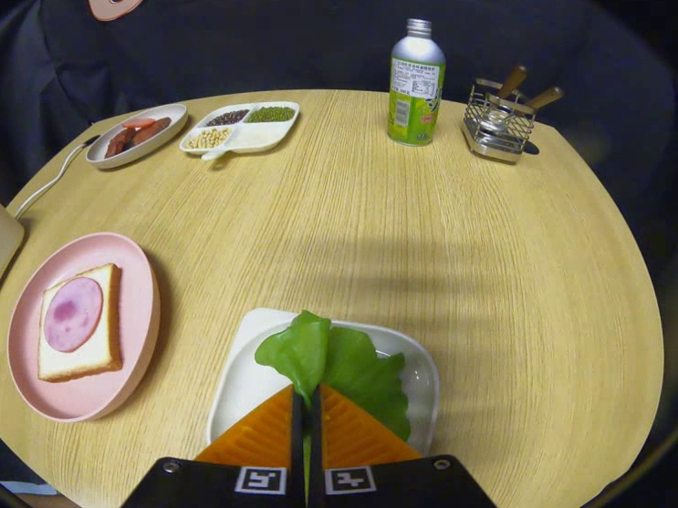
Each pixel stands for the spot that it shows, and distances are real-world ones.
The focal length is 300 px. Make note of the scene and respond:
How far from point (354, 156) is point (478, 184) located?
5.70 inches

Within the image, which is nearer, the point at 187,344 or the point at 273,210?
the point at 187,344

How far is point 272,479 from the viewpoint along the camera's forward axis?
0.055 metres

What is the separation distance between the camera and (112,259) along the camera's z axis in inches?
9.00

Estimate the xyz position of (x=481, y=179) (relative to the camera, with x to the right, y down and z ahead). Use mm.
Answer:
(161, -97, 302)

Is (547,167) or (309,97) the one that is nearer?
(547,167)

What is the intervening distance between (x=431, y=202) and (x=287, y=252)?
0.147 m

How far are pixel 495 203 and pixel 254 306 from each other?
0.845ft

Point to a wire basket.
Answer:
[496,121]

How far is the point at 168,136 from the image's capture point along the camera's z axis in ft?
1.257

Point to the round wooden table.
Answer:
[446,247]

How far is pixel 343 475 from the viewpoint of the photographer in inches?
2.34

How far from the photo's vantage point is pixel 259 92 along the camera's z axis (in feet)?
1.664

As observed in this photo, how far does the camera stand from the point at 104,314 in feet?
0.597

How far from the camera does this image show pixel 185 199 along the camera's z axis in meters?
0.306

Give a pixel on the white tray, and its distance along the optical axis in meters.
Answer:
[245, 385], 0.177 meters

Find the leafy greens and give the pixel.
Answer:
(346, 365)

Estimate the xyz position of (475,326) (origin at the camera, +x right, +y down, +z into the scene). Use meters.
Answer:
(0.104, 0.060, 0.203)

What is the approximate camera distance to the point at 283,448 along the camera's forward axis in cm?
7.9

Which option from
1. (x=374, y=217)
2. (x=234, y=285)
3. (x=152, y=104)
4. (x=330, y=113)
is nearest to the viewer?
(x=234, y=285)

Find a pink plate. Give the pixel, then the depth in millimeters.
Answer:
[136, 329], 189 millimeters

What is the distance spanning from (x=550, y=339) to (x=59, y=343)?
40.8 centimetres

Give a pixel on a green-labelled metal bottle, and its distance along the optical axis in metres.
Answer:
[416,82], 0.259 metres
